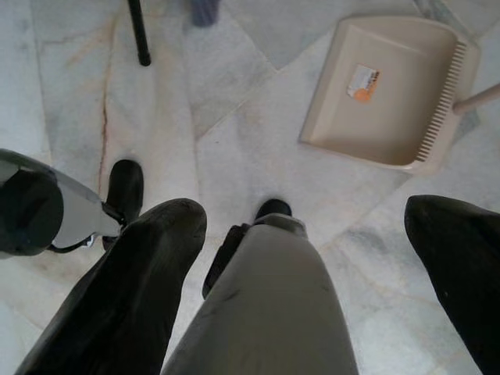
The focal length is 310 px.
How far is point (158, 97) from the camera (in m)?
0.64
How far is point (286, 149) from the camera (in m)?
0.62
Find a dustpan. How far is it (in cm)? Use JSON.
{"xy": [387, 94], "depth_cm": 58.7}
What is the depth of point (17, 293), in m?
0.67
